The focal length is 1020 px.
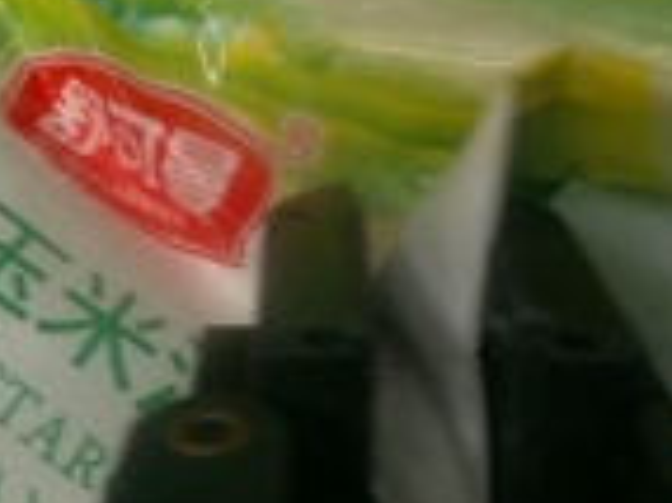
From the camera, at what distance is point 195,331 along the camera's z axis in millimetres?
96

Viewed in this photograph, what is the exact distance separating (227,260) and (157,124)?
16 mm

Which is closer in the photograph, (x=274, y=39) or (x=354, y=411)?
(x=354, y=411)

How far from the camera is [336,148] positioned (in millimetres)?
100

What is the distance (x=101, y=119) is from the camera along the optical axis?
0.342 feet

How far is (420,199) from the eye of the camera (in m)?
0.095

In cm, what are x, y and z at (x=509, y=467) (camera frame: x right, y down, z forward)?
(1.3, 1.6, 7.6)

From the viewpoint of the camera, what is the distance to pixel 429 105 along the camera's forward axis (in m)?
0.096

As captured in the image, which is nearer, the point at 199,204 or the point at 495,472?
the point at 495,472

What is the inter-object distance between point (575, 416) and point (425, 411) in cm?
1.5

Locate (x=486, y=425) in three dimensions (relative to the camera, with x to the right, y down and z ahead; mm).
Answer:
(12, 14, 81)

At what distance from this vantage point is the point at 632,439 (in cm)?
7.4

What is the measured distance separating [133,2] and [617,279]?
0.210 feet

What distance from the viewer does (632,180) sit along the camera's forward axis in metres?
0.102

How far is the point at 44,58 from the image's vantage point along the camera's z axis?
4.31 inches

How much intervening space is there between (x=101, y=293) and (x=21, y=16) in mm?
38

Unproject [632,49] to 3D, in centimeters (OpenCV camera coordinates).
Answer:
(2.6, -1.8, 9.2)

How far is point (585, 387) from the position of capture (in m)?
0.075

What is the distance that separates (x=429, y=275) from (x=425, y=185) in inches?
0.44

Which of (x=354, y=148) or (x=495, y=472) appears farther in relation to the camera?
(x=354, y=148)
